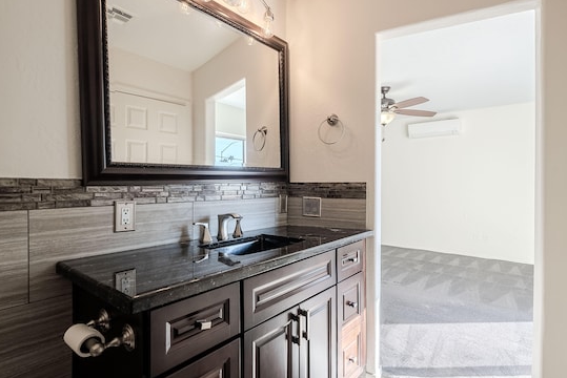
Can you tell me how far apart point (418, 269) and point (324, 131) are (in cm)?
300

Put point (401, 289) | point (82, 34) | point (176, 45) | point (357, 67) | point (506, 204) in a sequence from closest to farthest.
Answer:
1. point (82, 34)
2. point (176, 45)
3. point (357, 67)
4. point (401, 289)
5. point (506, 204)

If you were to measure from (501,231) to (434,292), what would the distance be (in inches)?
87.6

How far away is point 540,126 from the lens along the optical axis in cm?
143

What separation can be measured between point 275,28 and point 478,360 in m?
2.59

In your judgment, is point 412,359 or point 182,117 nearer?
point 182,117

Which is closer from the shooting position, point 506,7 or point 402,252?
point 506,7

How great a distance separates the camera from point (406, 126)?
17.9 ft

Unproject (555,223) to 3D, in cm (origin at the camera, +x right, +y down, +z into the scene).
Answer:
(124, 16, 140)

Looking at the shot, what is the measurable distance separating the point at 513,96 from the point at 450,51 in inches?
83.8

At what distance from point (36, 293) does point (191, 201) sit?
0.68 metres

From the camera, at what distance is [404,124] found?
5474 mm

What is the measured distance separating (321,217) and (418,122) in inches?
160

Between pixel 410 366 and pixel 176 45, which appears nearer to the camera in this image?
pixel 176 45

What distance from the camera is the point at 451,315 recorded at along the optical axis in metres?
2.72

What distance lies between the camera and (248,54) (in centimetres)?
188

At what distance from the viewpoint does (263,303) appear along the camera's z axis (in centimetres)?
115

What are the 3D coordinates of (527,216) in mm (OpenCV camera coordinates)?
(3530, 402, 4448)

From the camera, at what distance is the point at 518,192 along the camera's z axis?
177 inches

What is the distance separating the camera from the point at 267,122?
6.62 feet

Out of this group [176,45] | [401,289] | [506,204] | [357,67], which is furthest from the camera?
[506,204]

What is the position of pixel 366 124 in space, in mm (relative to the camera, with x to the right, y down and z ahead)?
(503, -391, 1874)

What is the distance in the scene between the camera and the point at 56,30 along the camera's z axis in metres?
1.10
